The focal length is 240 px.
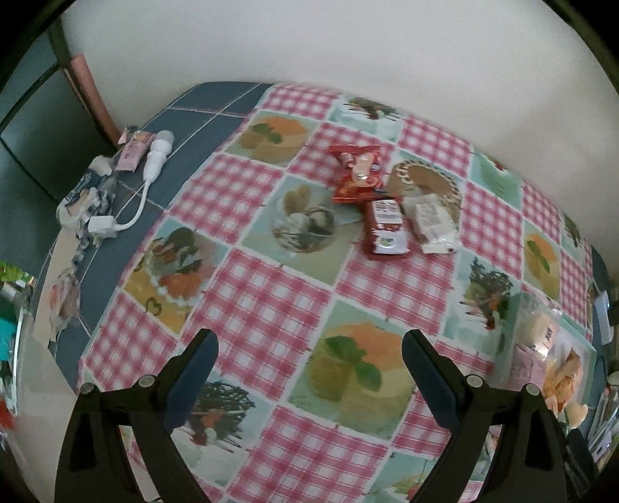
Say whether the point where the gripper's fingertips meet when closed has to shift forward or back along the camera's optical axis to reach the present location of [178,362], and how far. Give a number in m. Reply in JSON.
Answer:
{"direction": "back", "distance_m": 0.054}

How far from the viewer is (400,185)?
292 mm

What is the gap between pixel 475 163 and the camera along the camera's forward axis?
0.293 m

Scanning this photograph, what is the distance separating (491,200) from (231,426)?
0.455 metres

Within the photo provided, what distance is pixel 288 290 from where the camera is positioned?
241 millimetres

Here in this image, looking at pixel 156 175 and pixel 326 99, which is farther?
pixel 326 99

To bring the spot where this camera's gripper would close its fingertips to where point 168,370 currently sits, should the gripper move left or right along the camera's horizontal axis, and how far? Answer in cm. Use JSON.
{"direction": "left", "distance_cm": 5.2}

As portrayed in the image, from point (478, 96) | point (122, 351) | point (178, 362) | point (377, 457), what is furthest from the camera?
point (478, 96)

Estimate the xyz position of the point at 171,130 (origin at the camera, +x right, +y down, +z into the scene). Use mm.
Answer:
(-278, -276, 369)

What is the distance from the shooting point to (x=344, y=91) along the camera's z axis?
37.7 centimetres

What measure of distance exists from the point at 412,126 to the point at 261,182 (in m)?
0.261

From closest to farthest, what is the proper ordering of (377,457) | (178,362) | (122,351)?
(178,362) < (377,457) < (122,351)

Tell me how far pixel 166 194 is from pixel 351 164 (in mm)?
265

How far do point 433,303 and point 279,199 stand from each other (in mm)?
217

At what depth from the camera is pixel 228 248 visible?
262mm

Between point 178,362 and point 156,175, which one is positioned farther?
point 156,175

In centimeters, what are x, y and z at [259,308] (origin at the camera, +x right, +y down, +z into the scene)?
(-4.9, 4.4, 23.5)

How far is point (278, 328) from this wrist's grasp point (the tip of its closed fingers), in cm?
10.4

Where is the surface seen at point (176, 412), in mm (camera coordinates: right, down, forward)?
(-45, 50, 61)

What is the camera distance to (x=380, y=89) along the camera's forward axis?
1.115 ft

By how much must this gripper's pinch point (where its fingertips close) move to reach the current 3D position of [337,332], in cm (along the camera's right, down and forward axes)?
(2.9, 3.1, 9.3)

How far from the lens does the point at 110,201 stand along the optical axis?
0.285 m

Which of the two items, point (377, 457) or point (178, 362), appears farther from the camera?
point (377, 457)

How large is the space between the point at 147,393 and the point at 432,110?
0.505 metres

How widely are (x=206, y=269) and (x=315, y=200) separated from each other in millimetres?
154

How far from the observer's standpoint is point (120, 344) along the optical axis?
21.4 cm

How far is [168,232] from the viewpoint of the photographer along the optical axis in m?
0.273
